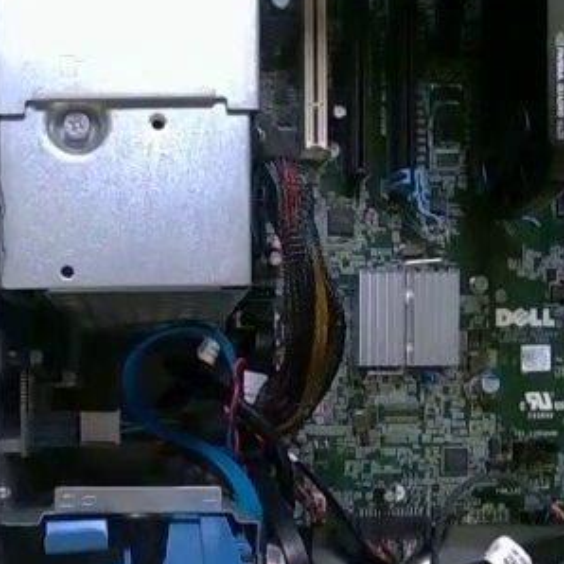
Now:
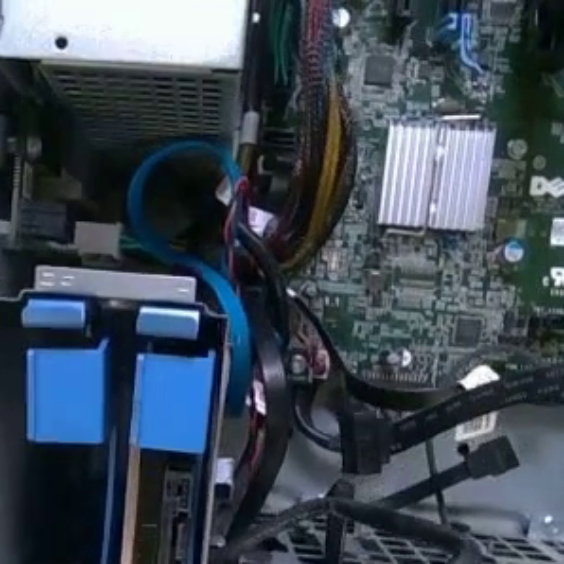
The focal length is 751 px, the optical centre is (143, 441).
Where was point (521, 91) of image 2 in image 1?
[475, 233]
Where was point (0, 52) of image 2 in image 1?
[5, 285]
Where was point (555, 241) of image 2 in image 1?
[526, 367]
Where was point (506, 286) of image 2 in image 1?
[486, 414]
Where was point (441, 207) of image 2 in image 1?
[418, 346]
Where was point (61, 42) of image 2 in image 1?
[67, 271]
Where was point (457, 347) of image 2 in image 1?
[447, 477]
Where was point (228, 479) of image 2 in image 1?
out of view
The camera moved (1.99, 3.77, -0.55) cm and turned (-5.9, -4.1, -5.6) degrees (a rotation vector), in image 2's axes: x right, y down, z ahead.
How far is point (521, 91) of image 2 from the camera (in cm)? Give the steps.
In image 1: (475, 233)
Lens distortion: small
Without the rotation = (475, 233) rotated by (5.9, 4.1, 5.6) degrees = (578, 177)
Shift in y = 177 - 91 = 86 px
Pixels from centre = 177 - 441 = -264 px
Depth = (focal length * move down - pixels from centre * move ahead) / shift = (751 * 3.77 - (-264) * (-0.55)) / 86 = (2831.27 - 145.2) / 86 = 2686.07 / 86 = 31.2 cm
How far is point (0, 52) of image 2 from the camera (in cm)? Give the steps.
In image 1: (5, 285)
Lens distortion: small
Without the rotation = (5, 285) rotated by (5.9, 4.1, 5.6) degrees = (77, 194)
Shift in y = 194 - 52 = 142 px
Pixels from centre = 194 - 441 = -247 px
Depth = (focal length * move down - pixels from centre * move ahead) / shift = (751 * 3.77 - (-247) * (-0.55)) / 142 = (2831.27 - 135.85) / 142 = 2695.42 / 142 = 19.0 cm
